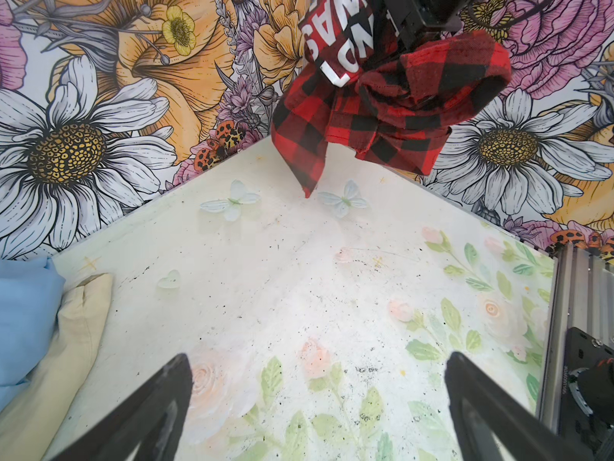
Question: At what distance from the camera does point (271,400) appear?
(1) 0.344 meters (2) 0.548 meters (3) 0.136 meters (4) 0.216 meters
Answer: 1

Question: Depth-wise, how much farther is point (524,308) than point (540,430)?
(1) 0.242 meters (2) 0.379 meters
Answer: 2

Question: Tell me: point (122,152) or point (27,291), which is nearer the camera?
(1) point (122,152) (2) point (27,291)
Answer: 2

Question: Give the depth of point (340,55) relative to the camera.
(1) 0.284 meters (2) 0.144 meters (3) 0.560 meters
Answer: 1

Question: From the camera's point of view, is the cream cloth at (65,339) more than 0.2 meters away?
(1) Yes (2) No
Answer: 1

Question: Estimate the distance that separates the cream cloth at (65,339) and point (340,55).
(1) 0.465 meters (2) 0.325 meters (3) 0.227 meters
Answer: 1

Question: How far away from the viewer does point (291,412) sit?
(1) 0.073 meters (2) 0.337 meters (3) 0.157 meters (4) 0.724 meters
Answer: 2

